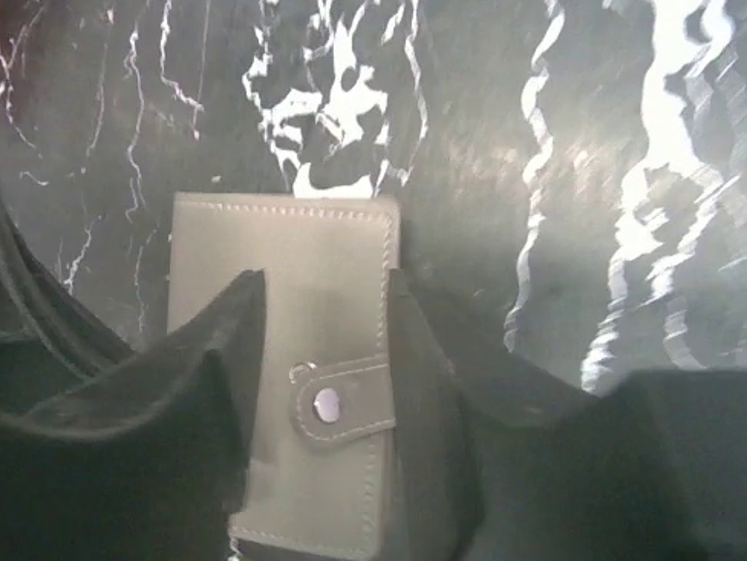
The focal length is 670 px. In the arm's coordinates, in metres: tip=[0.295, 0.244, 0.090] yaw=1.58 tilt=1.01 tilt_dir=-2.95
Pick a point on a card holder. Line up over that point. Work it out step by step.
Card holder: at (320, 246)
Where the gripper would land: (368, 282)
Error right in the image ≈ -0.014 m
Error up in the image ≈ 0.010 m
Image right, in the arm's axes = (cos(yaw), sin(yaw)) = (cos(1.58), sin(1.58)) = (-0.009, 1.000)
Image up, in the arm's axes = (-sin(yaw), cos(yaw)) = (-1.000, -0.009)
Move = error right · image right + error up · image up = -0.014 · (-0.009, 1.000) + 0.010 · (-1.000, -0.009) = (-0.010, -0.014) m
Goal = tip + move = (0.295, 0.244) + (-0.010, -0.014) = (0.285, 0.230) m
Distance to move = √((-0.010)² + (-0.014)²) = 0.017 m
Lined up already (within 0.02 m)? 0.017 < 0.02, so yes
